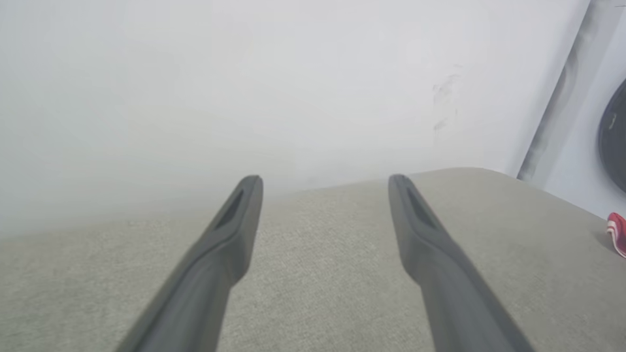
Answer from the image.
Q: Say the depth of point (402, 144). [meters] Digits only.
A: 0.729
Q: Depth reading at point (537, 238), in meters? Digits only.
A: 0.373
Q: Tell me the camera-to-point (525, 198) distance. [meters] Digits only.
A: 0.486
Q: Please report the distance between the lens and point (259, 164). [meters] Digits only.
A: 0.579
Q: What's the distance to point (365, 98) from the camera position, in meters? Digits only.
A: 0.627
